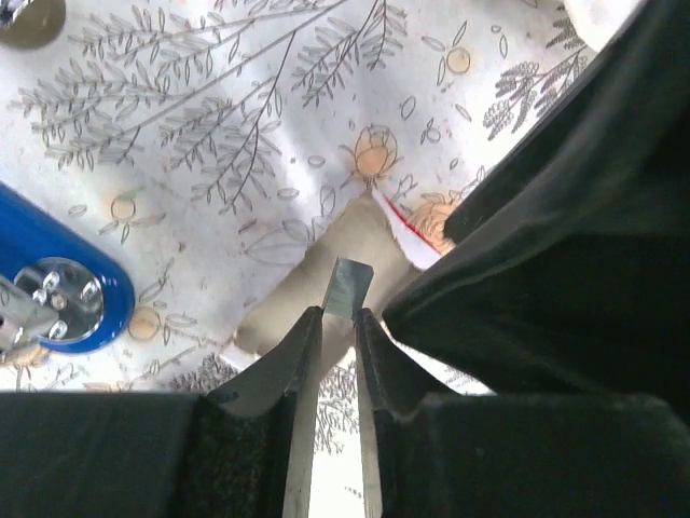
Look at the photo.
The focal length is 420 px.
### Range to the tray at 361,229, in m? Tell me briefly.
The estimated depth of the tray at 361,229 from the camera is 0.160 m.

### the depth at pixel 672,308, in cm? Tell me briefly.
The range from the camera to pixel 672,308 is 6.3 cm.

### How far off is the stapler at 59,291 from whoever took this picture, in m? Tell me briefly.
Measured from the camera, the stapler at 59,291 is 0.137 m away.

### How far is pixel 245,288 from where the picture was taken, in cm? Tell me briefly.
From the viewpoint of this photo, pixel 245,288 is 15.7 cm away.

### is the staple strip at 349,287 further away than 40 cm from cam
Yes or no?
no

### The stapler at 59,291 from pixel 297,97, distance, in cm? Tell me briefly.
distance from the stapler at 59,291 to pixel 297,97 is roughly 10.3 cm

